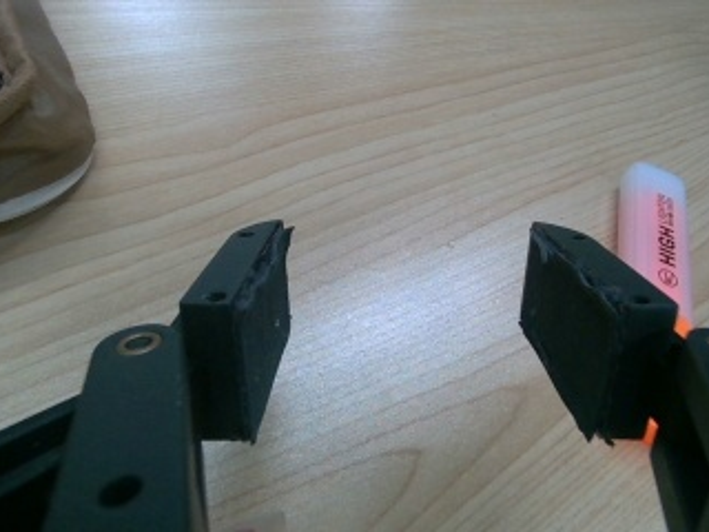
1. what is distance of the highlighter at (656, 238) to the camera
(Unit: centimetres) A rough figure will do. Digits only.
17
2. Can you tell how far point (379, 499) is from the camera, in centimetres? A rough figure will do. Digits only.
12
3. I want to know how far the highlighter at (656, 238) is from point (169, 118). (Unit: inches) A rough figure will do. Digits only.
7
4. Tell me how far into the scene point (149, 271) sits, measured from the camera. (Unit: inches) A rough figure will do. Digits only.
6
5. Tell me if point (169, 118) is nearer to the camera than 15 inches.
Yes
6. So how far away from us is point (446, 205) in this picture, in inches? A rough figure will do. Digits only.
7
